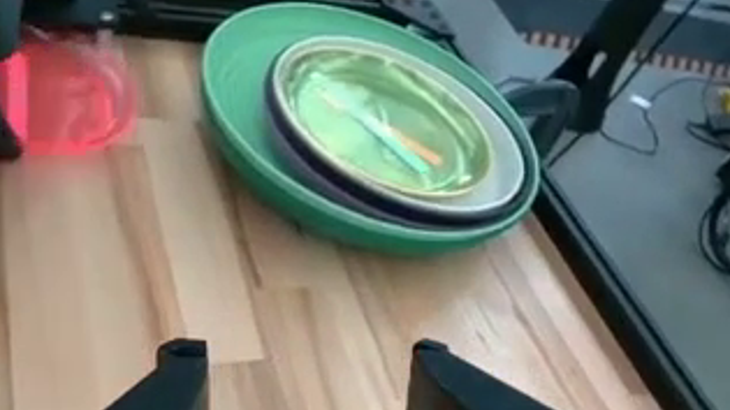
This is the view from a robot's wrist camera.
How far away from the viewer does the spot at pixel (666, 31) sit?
331.1 cm

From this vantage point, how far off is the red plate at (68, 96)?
49.5 cm

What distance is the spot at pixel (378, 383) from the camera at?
42.6 cm

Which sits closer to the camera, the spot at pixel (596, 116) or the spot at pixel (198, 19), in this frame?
the spot at pixel (198, 19)

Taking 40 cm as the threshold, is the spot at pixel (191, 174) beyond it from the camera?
yep

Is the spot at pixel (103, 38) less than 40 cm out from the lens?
nope

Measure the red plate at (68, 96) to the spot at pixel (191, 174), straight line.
10.3 cm

